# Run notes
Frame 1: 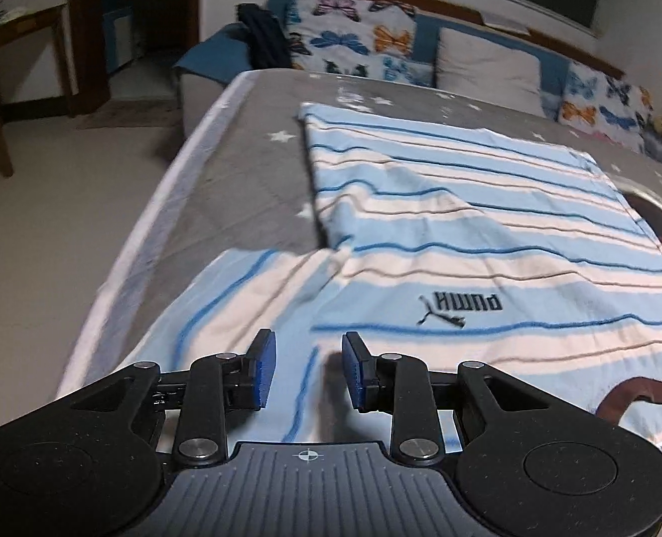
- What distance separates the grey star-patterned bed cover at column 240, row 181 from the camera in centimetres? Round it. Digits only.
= 28
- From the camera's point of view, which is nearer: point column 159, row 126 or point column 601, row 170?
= point column 601, row 170
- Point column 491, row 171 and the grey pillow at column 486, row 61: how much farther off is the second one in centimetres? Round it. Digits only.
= 119
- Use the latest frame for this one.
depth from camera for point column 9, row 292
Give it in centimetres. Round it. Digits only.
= 94
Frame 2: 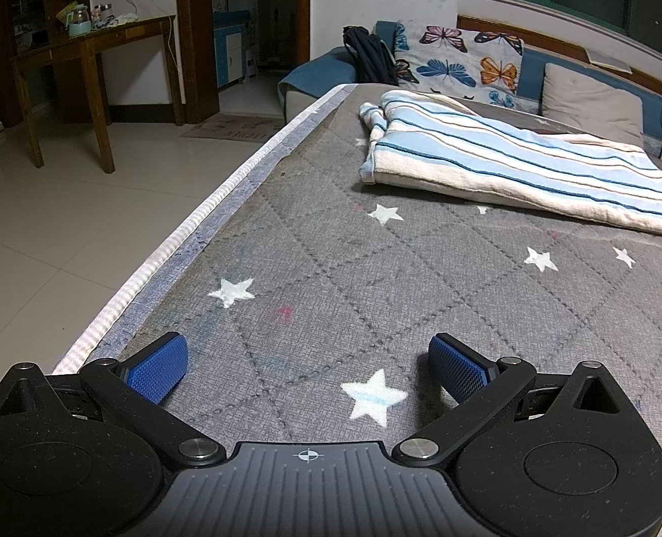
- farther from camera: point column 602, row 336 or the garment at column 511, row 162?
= garment at column 511, row 162
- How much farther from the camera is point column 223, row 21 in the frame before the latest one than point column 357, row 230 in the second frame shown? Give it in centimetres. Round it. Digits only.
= 139
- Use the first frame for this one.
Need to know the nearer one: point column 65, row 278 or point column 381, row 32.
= point column 65, row 278
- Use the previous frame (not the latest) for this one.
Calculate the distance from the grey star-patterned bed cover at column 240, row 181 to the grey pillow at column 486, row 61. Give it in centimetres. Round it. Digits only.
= 177
